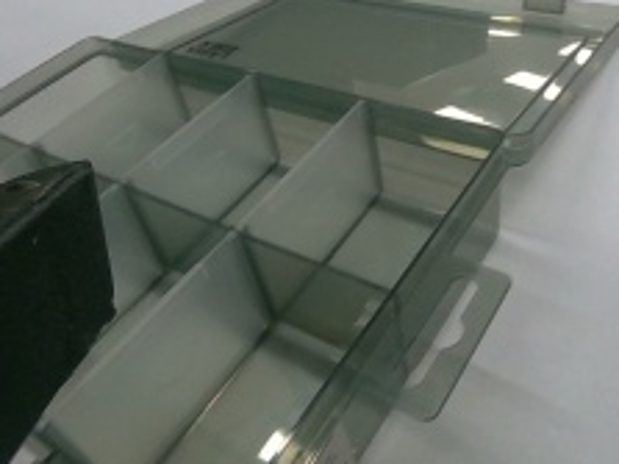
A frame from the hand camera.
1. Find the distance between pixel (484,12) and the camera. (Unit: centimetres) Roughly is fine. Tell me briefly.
Pixel (484,12) is at a depth of 30 cm.
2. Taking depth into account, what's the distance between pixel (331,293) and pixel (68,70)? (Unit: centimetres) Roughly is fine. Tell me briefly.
As the crow flies, pixel (331,293) to pixel (68,70) is 18 cm.
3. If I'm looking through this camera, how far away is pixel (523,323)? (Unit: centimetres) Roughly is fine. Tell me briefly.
In this image, the depth of pixel (523,323) is roughly 17 cm.
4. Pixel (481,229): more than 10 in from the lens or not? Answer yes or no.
No
